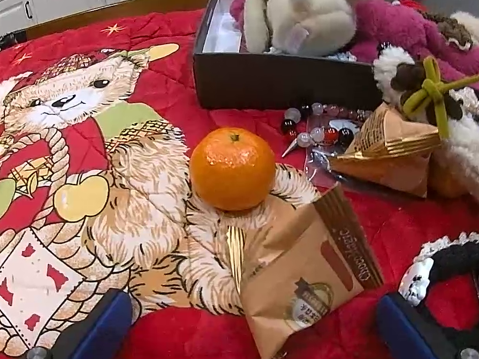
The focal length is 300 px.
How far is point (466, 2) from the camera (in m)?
0.686
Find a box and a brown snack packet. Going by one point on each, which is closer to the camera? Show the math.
Box: pixel (231, 79), depth ≈ 16.8 cm
Brown snack packet: pixel (306, 263), depth ≈ 8.8 cm
Comparison: 8.8 < 16.8
Closer to the camera: brown snack packet
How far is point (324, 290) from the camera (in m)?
0.092
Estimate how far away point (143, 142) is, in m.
0.162
